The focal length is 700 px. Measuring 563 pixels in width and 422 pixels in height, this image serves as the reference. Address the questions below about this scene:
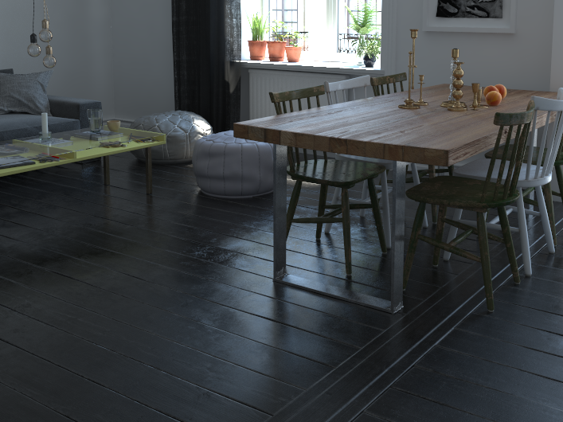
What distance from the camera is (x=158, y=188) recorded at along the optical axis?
16.0ft

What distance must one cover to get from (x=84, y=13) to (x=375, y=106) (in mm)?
4133

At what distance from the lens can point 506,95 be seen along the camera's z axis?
4.11 metres

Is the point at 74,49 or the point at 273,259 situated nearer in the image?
the point at 273,259

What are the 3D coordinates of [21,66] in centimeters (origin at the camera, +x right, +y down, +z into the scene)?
(-232, -130, 632)

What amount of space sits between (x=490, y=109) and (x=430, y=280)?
3.17 ft

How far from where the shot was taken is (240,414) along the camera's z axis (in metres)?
2.23

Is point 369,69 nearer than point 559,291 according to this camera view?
No

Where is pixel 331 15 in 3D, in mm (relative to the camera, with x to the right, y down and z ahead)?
(432, -1696, 5939)

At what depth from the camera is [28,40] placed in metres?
6.31

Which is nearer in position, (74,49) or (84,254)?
(84,254)

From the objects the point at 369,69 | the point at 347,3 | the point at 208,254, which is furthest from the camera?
the point at 347,3

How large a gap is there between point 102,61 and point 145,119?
1.70 metres

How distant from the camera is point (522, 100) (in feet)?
12.7

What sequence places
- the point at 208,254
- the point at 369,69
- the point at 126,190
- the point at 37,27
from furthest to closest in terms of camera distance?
the point at 37,27
the point at 369,69
the point at 126,190
the point at 208,254

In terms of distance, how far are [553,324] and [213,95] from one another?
158 inches

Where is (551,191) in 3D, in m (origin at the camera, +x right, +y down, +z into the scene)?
(1.42, -0.10, 3.63)

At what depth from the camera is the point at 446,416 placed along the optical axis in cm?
219

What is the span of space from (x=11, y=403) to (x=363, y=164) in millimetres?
1907

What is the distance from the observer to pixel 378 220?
11.5 ft

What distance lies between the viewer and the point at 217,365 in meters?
2.52

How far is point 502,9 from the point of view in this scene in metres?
4.57

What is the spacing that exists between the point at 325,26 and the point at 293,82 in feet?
2.15
